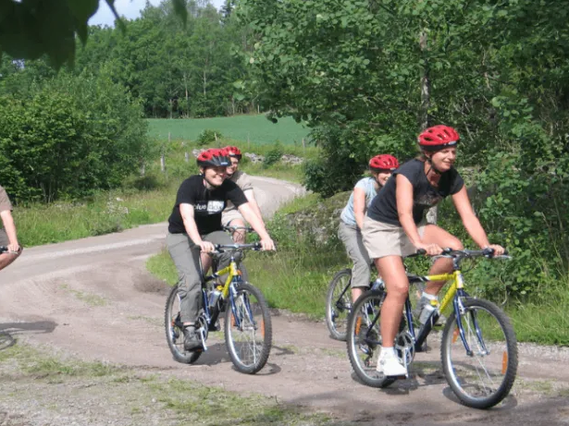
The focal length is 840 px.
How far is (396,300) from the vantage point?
6087 millimetres

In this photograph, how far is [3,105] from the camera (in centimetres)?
3613

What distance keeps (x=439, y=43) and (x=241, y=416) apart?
6.63 metres

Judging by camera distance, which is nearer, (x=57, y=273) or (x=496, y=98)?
(x=496, y=98)

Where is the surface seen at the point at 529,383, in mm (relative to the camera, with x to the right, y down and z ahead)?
(1780, 1243, 6101)

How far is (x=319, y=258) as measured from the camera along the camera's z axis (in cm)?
1422

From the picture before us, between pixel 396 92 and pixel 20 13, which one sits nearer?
pixel 20 13

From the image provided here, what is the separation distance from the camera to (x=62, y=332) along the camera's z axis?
31.1 ft

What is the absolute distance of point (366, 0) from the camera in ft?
36.0

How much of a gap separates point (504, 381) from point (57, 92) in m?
35.3

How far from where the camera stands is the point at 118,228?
27.2 meters

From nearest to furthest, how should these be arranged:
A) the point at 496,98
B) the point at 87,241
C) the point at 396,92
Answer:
1. the point at 496,98
2. the point at 396,92
3. the point at 87,241

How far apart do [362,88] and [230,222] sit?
2661 millimetres

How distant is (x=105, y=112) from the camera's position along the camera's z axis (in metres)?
43.0

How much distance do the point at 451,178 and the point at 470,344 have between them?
119 centimetres

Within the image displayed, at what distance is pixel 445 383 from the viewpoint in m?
6.28

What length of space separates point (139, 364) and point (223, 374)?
0.91 meters

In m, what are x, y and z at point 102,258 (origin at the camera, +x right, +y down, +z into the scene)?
(-3.98, 0.99, 18.28)

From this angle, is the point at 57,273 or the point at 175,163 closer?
the point at 57,273

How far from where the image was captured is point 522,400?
18.3ft

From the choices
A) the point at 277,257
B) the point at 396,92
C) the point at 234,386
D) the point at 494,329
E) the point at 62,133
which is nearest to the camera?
the point at 494,329

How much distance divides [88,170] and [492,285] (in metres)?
31.0

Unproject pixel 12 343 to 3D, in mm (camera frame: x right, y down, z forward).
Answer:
(-2869, 1376, 8818)
